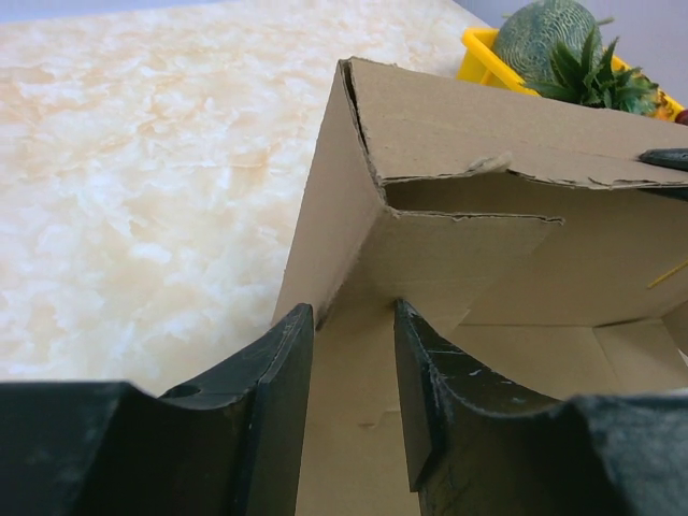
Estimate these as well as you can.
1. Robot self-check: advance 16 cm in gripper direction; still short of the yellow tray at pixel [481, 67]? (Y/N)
Y
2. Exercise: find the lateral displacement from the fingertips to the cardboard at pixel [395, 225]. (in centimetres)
1.0 cm right
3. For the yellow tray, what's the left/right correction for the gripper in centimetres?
14.6 cm right
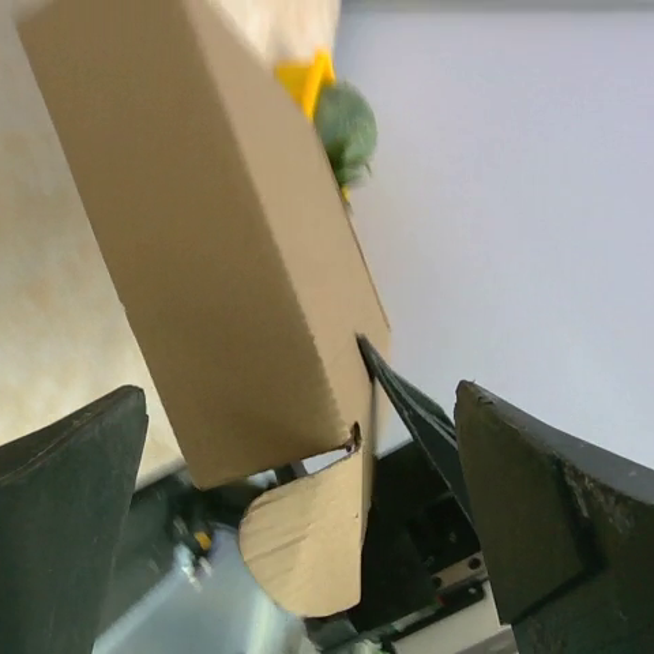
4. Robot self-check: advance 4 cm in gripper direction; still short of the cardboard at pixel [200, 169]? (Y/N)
Y
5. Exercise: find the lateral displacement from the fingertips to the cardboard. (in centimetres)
3.3 cm left
